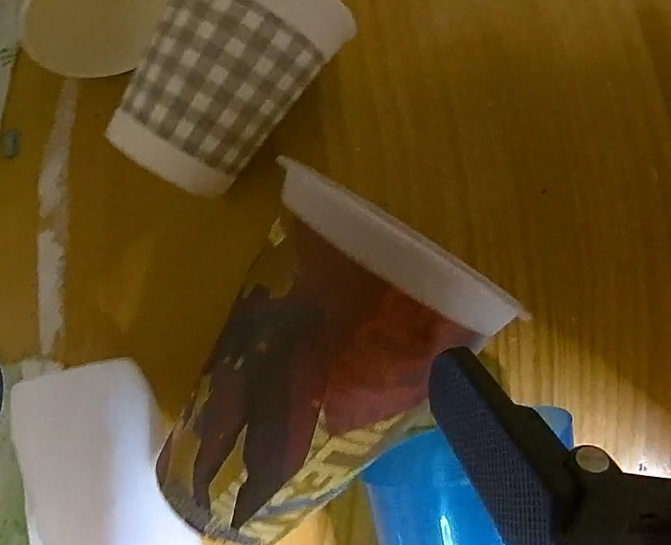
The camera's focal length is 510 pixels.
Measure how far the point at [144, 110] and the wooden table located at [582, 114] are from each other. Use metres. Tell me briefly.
Close to 0.175 m.
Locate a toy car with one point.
No toy car in view, so I can't say.
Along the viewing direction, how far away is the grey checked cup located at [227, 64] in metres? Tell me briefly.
The camera is 0.151 m from the grey checked cup located at [227, 64].
